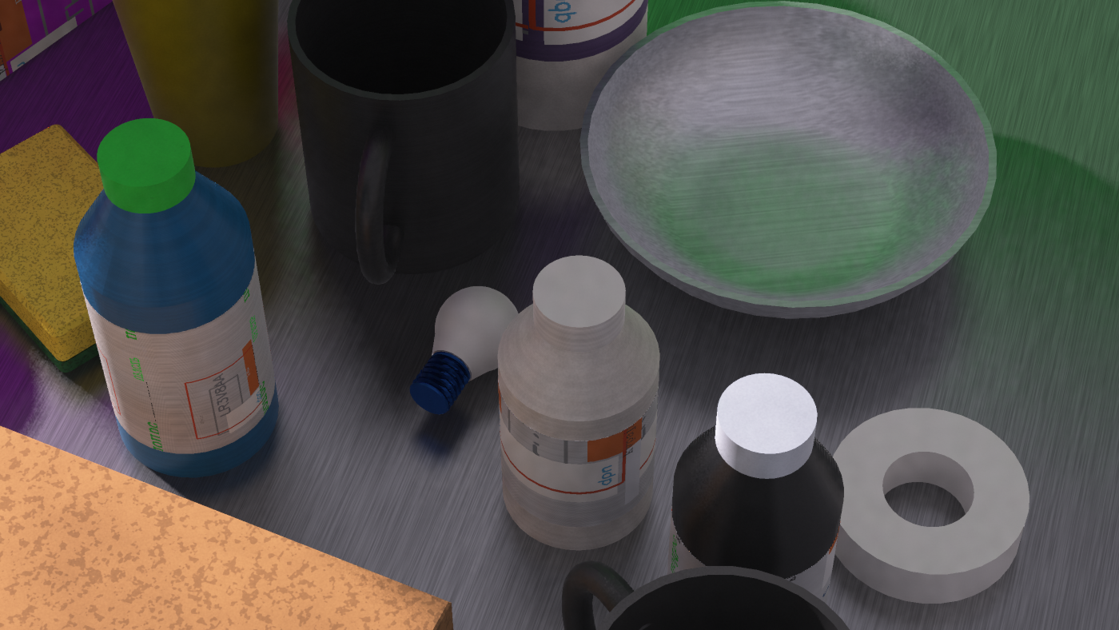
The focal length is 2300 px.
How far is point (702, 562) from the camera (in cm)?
71.8
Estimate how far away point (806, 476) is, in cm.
70.0
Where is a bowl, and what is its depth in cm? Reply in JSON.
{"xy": [787, 158], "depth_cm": 92.4}
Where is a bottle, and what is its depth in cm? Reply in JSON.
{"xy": [759, 488], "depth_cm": 69.5}
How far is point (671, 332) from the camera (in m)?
0.874
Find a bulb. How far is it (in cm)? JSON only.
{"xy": [462, 345], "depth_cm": 83.7}
